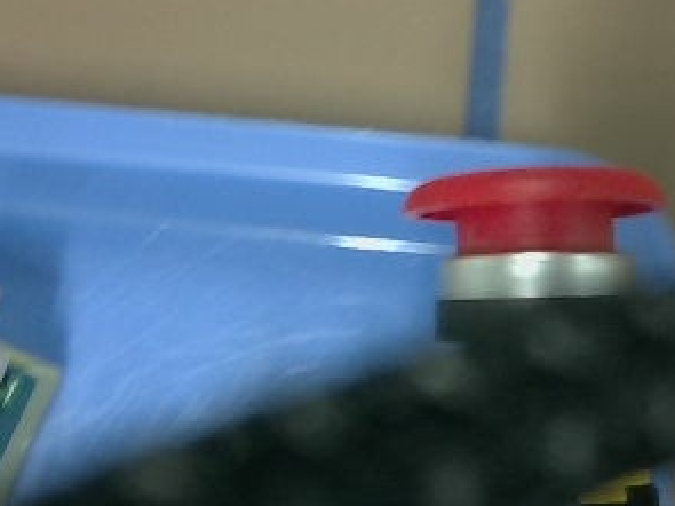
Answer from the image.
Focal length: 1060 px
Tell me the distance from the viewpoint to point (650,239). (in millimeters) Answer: Looks like 256 mm.
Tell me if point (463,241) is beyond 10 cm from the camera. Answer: yes
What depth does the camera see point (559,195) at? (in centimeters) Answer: About 14.5 cm.
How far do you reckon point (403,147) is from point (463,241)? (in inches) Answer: 4.5 in
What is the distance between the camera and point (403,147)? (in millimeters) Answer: 265 mm.
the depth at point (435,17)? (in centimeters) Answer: Close to 29.7 cm.
